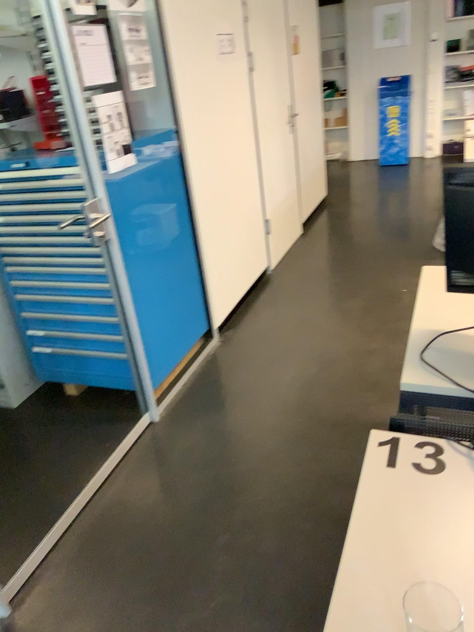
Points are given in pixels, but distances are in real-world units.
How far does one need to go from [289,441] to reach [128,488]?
0.70m

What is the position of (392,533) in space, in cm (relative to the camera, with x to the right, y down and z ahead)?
(27, 39, 92)

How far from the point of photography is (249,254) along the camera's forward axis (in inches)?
145

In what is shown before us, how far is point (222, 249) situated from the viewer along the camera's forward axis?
10.6ft

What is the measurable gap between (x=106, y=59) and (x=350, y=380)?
6.04 feet

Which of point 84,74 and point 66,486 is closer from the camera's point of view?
point 84,74

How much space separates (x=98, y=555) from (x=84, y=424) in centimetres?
84

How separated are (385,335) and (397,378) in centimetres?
45

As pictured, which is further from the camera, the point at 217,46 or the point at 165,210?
the point at 217,46

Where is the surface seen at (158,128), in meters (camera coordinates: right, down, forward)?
(-0.40, -0.92, 2.67)

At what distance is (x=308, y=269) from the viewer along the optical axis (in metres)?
4.09

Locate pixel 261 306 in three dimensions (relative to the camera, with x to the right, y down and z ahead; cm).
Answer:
(18, -2, 359)

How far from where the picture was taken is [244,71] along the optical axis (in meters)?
3.42

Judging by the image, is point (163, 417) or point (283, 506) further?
point (163, 417)

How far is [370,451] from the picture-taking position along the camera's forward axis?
1108mm

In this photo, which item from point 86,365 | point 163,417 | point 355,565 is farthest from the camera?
point 86,365

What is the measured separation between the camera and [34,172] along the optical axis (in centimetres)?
233

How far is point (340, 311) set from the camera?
11.1ft

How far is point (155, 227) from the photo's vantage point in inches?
99.5

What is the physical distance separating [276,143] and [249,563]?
315 centimetres

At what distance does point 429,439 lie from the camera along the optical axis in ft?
3.73

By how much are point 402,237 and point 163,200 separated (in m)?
2.66

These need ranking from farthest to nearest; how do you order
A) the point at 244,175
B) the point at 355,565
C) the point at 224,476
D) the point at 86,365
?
the point at 244,175, the point at 86,365, the point at 224,476, the point at 355,565
